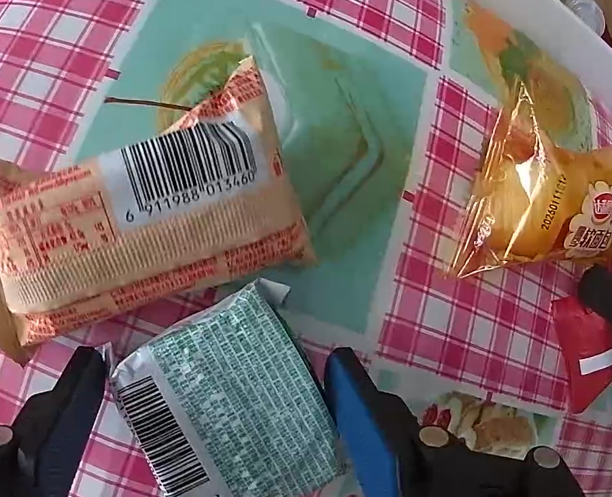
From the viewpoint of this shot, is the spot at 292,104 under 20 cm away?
yes

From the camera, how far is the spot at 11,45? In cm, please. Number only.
11

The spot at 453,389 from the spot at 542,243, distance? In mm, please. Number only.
66

